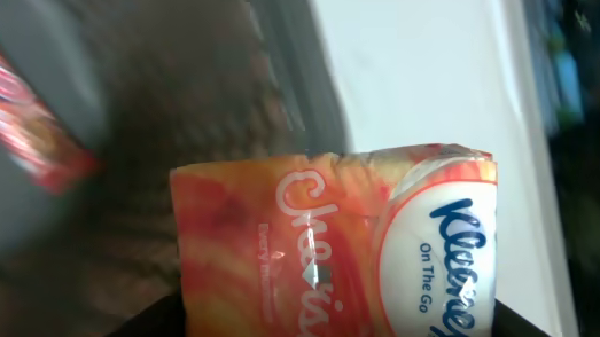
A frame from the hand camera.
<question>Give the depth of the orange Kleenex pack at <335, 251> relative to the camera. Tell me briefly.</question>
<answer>Somewhere near 76mm.</answer>
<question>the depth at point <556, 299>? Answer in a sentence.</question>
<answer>I'd say 541mm.</answer>
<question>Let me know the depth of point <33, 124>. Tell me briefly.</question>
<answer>About 332mm from the camera.</answer>
